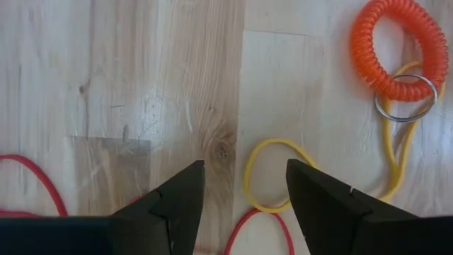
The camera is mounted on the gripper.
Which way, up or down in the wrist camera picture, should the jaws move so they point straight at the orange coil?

up

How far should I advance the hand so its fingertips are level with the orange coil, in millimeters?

34

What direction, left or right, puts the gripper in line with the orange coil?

right

